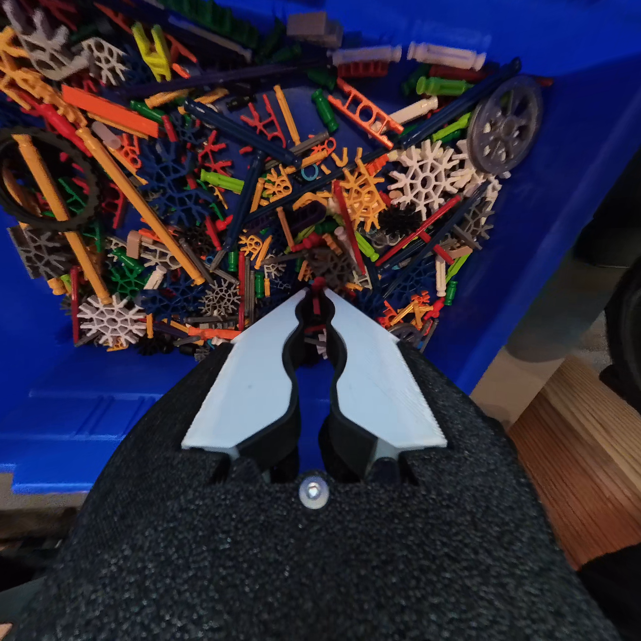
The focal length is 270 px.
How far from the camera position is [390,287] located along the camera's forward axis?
0.177 m

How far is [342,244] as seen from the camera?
16.3 centimetres

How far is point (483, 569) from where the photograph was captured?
0.042m

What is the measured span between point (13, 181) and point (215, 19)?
0.123 metres

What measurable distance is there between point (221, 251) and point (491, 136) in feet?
0.503

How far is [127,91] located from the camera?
0.115 m

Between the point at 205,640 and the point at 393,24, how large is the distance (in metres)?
0.178

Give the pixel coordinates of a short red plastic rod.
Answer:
[316,297]

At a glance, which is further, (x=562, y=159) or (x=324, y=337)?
(x=324, y=337)

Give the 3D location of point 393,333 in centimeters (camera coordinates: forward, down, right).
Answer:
(20.1, 0.9, 5.4)

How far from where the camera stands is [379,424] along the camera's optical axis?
0.068 metres

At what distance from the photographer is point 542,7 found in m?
0.086

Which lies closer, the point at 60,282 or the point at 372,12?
the point at 372,12

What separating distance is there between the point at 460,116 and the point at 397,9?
0.055 meters

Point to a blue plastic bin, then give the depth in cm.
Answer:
(87, 399), 16.2 cm

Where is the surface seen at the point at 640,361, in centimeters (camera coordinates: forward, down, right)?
(13.3, 2.0, 15.9)

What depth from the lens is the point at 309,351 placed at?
202mm

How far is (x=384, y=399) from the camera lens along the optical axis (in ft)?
0.244

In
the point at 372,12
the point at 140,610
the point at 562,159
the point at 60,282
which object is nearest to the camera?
the point at 140,610
